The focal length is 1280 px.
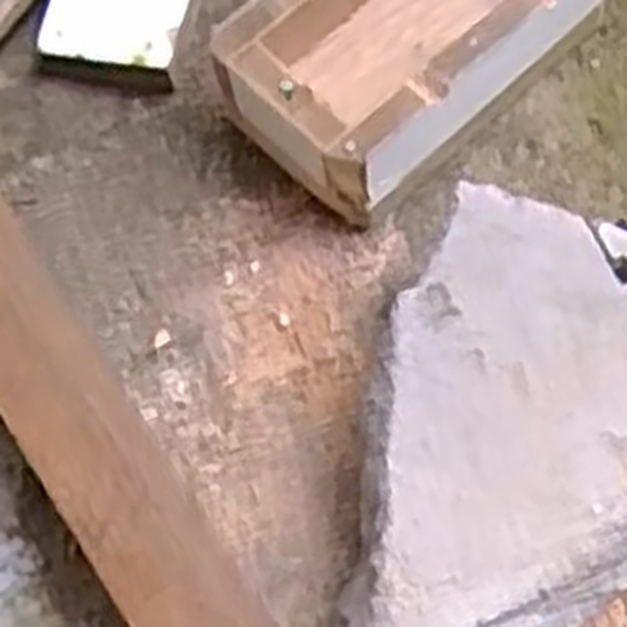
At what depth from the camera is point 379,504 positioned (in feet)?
1.530

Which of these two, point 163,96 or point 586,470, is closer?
point 586,470

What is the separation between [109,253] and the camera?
604mm

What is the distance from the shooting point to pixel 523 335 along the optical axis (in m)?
0.484

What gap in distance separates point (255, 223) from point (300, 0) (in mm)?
102

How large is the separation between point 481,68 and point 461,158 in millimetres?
47

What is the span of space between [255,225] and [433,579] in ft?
0.702

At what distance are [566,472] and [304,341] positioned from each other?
0.153 metres

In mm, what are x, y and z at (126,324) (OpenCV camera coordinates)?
(-84, 6, 587)

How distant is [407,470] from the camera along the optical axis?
1.526 ft

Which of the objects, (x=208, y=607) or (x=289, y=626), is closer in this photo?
(x=208, y=607)

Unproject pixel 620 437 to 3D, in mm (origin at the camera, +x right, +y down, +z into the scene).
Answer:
(114, 46, 466)

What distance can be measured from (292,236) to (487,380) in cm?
15.3

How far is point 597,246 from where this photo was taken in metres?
0.494

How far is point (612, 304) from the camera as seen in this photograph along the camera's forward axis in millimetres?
484

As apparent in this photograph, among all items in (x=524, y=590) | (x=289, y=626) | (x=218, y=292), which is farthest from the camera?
(x=218, y=292)

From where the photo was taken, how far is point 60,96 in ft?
2.071

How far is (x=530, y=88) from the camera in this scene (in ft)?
2.019

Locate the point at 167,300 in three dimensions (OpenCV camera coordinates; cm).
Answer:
(-6.6, -0.6, 59.1)

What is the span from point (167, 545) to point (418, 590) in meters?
0.098

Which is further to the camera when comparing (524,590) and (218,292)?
(218,292)

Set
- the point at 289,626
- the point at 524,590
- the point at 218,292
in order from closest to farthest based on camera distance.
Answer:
the point at 524,590 → the point at 289,626 → the point at 218,292

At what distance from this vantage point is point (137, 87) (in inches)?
24.61
